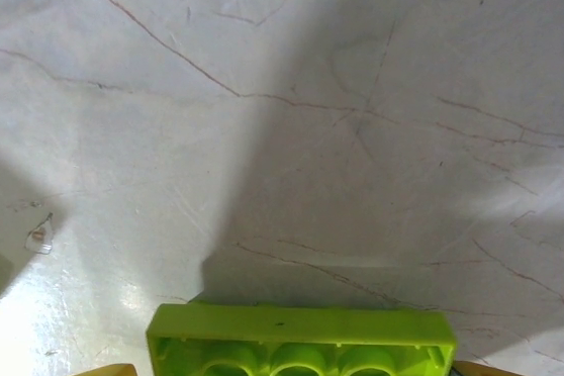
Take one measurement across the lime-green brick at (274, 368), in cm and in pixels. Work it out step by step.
Physical size ≈ 6.3 cm
Endpoints: (153, 365), (447, 374)
Size in the image = √((447 − 153)² + (374 − 365)²) = 294 px
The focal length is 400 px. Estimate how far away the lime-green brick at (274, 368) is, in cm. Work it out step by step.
Depth = focal length × physical size ÷ size in the image = 400 × 6.3 ÷ 294 = 8.6 cm
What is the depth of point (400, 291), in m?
0.091
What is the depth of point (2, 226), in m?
0.086
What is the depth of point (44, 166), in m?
0.079
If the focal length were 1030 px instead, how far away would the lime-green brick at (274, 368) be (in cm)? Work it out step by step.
Depth = focal length × physical size ÷ size in the image = 1030 × 6.3 ÷ 294 = 22.1 cm
